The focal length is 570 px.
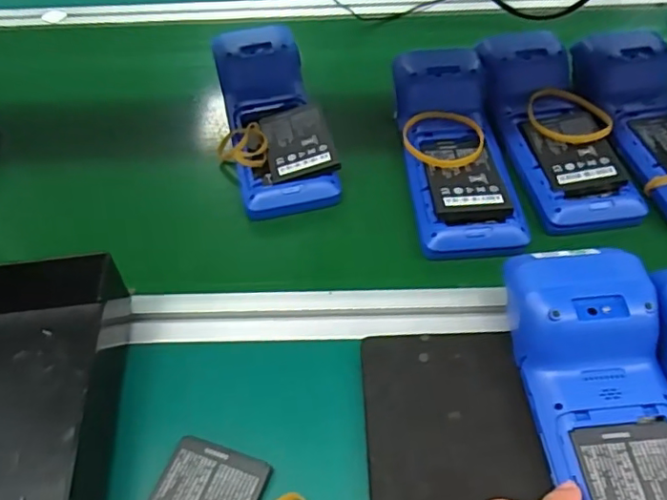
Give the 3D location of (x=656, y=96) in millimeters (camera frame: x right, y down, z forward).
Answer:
(291, -138, 513)

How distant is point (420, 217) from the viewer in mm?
449

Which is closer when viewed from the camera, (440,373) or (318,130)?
(440,373)

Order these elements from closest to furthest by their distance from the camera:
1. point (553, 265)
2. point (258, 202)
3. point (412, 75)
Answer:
point (553, 265) → point (258, 202) → point (412, 75)

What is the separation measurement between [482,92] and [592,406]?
30.3 centimetres

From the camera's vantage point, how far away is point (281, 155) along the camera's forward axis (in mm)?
481

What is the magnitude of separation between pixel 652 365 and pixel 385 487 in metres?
0.17

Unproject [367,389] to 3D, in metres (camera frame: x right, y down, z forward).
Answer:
(0.021, 0.087, 0.354)

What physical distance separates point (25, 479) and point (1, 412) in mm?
52

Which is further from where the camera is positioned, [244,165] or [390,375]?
[244,165]

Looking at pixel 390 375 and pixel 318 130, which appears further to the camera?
pixel 318 130

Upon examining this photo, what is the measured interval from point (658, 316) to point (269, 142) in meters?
0.32

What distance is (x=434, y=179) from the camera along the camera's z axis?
17.95 inches

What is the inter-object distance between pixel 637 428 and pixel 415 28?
20.28 inches

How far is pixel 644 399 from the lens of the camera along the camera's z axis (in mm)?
319

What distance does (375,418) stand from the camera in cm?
34.2

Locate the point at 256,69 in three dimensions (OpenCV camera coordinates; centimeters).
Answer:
(-7.4, -17.3, 54.3)

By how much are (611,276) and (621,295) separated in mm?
13

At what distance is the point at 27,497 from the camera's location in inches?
12.68

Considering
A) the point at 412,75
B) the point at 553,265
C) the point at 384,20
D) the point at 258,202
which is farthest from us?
the point at 384,20

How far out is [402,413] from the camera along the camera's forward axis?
0.34 metres

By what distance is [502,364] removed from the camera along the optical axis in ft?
1.18

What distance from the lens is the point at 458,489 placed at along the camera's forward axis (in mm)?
314
